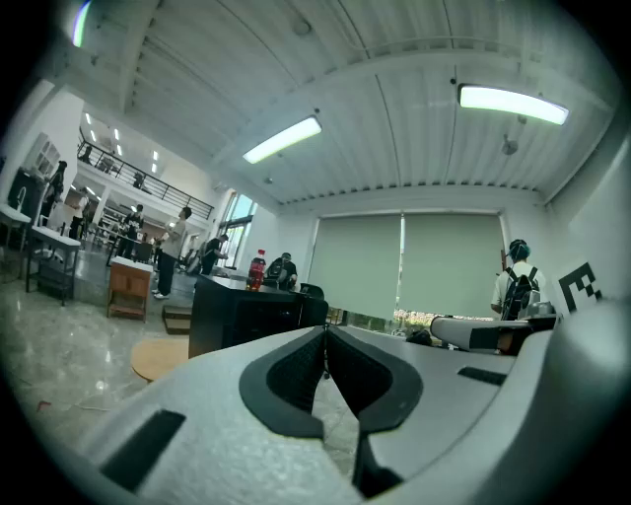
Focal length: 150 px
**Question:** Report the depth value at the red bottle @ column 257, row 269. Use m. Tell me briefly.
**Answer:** Somewhere near 0.54 metres.

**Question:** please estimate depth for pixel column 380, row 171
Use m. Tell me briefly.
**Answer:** 2.03 metres or so.

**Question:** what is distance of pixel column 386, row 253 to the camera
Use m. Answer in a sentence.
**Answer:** The depth is 2.35 metres.

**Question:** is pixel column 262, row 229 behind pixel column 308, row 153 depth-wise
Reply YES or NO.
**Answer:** YES

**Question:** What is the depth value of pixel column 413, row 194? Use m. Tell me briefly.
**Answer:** 2.14 metres.

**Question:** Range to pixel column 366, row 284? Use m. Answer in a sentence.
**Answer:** It's 2.39 metres away.

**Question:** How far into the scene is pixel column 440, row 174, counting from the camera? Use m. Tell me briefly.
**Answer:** About 1.70 metres from the camera.

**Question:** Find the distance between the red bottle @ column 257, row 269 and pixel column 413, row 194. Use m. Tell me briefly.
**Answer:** Looks like 2.62 metres.

